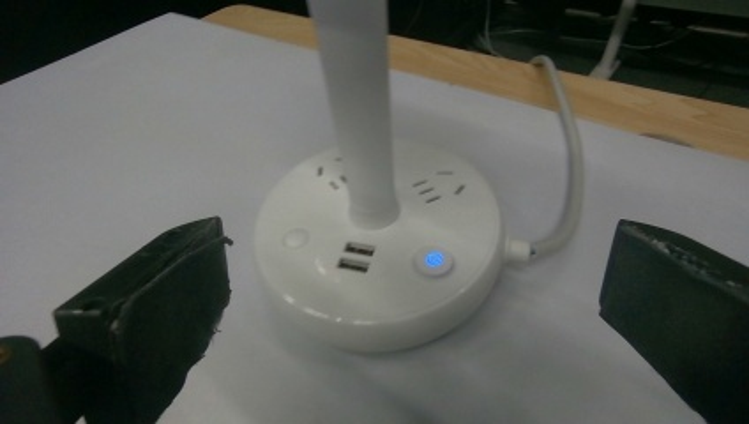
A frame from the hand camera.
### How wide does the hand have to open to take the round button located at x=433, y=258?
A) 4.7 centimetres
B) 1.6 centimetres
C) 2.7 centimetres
B

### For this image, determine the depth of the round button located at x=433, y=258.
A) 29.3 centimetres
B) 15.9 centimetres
B

